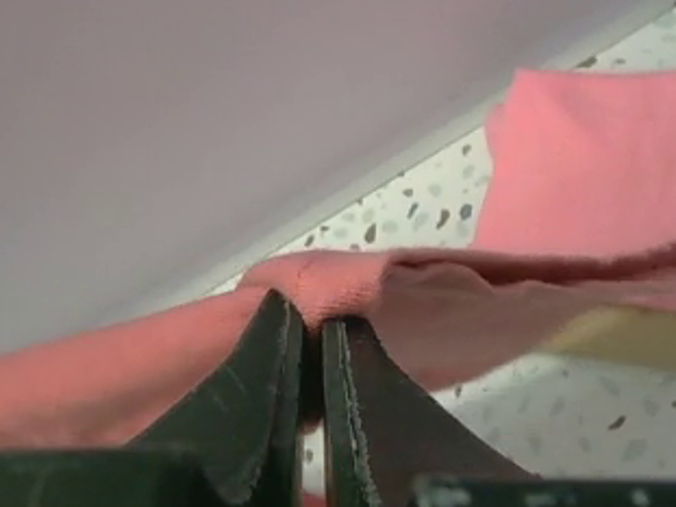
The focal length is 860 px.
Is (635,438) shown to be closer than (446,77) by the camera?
Yes

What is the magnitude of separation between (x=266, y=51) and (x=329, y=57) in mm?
57

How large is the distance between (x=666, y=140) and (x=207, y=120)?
374mm

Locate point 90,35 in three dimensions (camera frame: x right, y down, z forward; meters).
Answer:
(-0.188, -0.165, 0.636)

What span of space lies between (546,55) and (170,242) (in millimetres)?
407

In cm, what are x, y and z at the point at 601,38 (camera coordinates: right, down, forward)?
(23.9, -19.6, 77.2)

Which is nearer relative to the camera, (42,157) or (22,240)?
(42,157)

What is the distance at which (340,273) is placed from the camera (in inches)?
5.39

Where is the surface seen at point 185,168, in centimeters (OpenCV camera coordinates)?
(-14.0, -7.8, 77.9)

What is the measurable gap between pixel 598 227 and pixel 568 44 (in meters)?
0.225

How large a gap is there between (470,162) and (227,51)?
24.7 centimetres

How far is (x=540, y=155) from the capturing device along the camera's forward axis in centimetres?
68.8

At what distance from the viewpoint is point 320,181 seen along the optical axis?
84.6 centimetres

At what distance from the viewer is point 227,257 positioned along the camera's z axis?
0.897 m

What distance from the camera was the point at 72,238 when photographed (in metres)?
0.812

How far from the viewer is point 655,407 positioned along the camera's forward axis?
0.623m

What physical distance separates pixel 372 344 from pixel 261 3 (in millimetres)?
582

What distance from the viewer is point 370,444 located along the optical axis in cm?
8.1

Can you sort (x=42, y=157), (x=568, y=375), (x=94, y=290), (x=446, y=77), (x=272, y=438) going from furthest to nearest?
(x=94, y=290) → (x=446, y=77) → (x=42, y=157) → (x=568, y=375) → (x=272, y=438)

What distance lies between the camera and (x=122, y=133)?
0.724m

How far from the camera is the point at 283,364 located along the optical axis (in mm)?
108

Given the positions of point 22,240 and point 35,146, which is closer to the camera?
point 35,146

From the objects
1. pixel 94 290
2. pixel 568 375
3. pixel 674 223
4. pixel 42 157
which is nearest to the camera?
pixel 674 223
